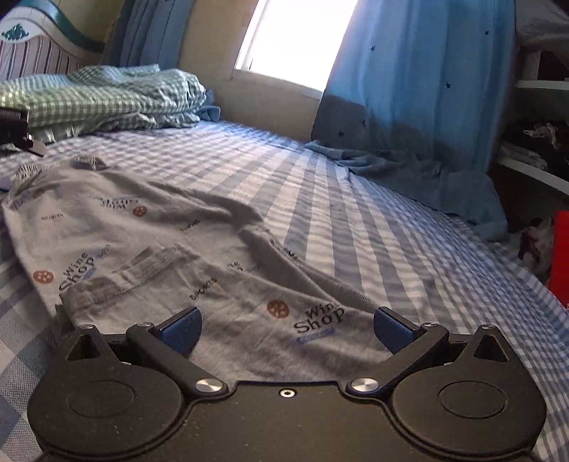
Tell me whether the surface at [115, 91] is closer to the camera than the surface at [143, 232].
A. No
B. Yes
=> A
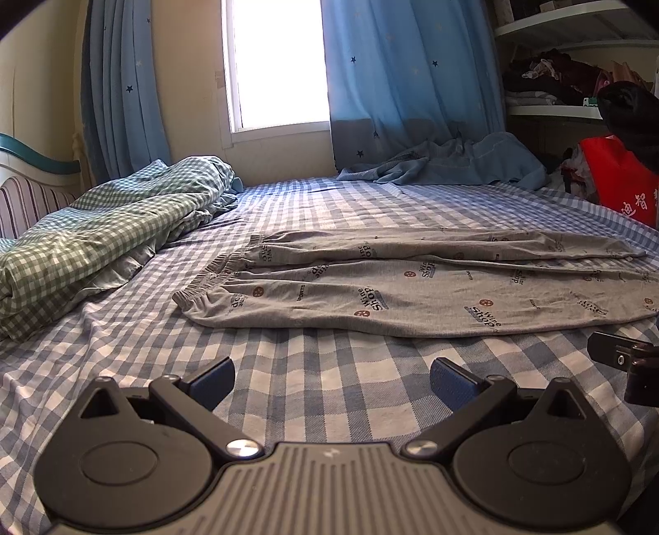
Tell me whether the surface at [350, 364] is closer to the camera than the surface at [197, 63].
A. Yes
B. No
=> A
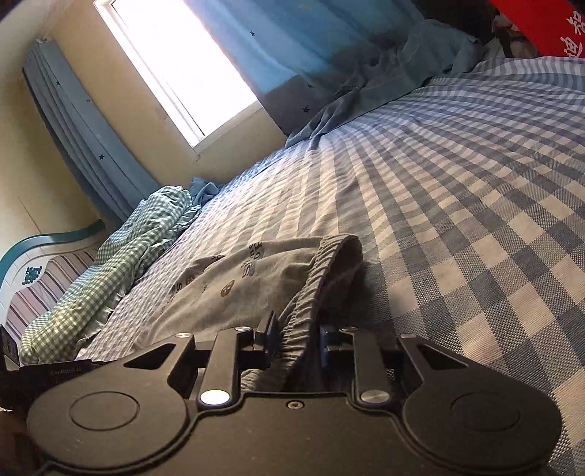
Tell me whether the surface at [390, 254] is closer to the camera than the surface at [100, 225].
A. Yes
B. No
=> A
